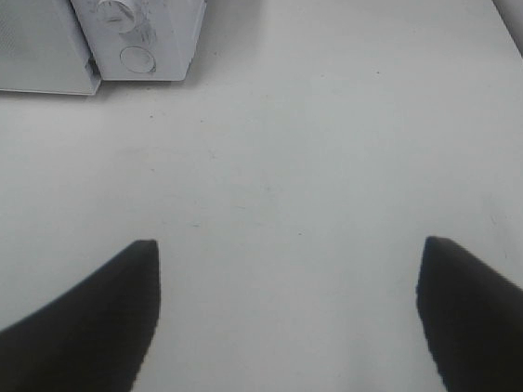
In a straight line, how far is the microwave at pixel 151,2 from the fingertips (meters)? about 0.394 m
